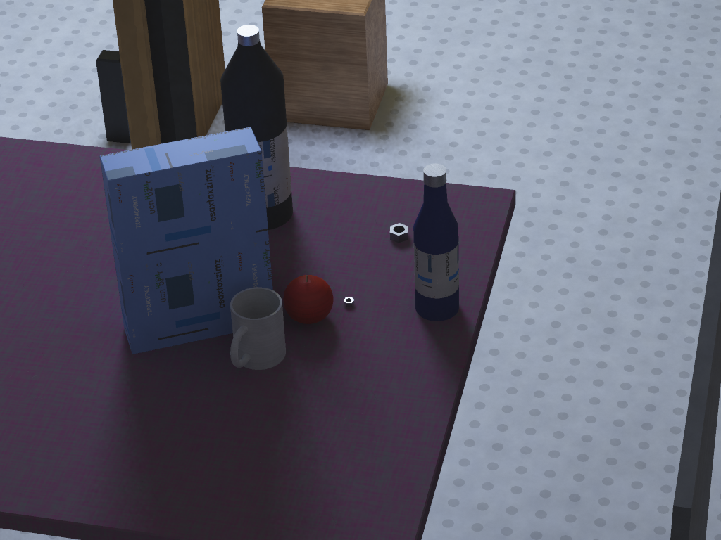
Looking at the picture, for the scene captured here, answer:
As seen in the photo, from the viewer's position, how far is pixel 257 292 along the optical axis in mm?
2690

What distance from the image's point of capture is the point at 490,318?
3.997 m

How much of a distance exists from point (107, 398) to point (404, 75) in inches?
85.99

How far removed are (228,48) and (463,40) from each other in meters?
0.560

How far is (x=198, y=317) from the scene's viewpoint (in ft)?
8.907

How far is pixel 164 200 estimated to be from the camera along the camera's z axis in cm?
258.5

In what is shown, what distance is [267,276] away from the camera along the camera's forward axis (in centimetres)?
270.7

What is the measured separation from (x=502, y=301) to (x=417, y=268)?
1.342 metres

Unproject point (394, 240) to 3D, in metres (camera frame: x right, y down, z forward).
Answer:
(0.049, -0.042, 2.896)

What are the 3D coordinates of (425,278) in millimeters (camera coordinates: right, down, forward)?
(87, 11, 2712)

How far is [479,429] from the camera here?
374.8cm

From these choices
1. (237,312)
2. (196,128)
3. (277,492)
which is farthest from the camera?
(196,128)

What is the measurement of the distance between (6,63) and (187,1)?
27.99 inches

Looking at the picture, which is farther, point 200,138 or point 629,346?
point 629,346

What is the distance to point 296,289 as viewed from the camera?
2.725 meters

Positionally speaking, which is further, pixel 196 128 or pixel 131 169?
pixel 196 128

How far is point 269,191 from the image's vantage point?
2889 millimetres

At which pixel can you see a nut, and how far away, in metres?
(398,233), 2.889 metres
